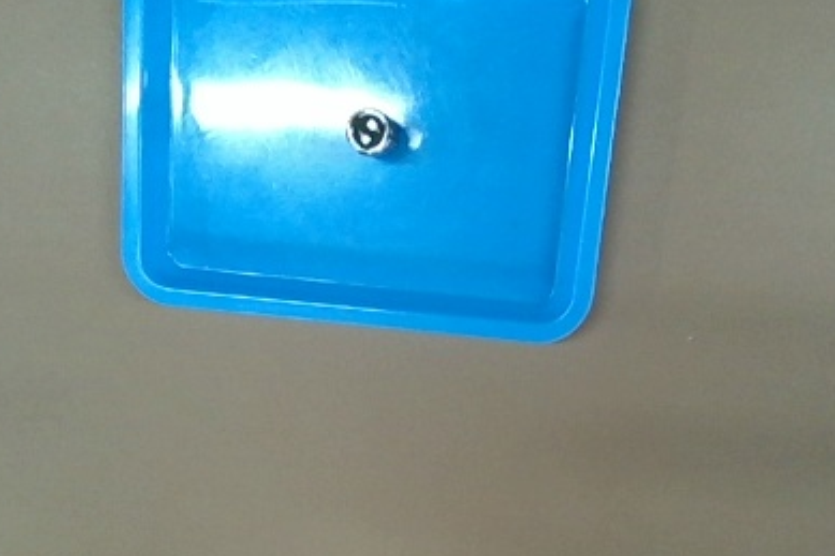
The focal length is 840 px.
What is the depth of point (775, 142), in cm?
57.3
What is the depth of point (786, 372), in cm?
60.9
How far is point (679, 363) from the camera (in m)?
0.612
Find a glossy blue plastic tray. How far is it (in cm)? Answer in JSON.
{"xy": [273, 24], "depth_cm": 57.1}
